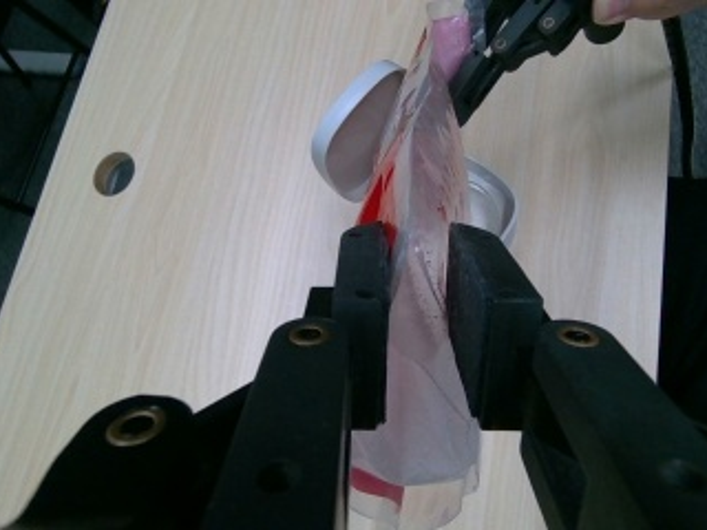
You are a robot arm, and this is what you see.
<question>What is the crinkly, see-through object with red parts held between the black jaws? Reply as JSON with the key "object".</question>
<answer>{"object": "plastic bag"}</answer>
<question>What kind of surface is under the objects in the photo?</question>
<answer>A light wood-grain tabletop</answer>
<question>Give an estimate of the distance between the spot seen at (491, 204) and the point at (120, 164). Roughly is fine.</question>
<answer>40 centimeters</answer>
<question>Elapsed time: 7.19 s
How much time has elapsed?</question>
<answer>The elapsed time is 7.19 seconds.</answer>
<question>distance camera the spot seen at (491, 204)
Roughly is fine.</question>
<answer>31 centimeters</answer>
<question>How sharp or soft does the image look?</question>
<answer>The image looks somewhat soft and low in resolution.</answer>
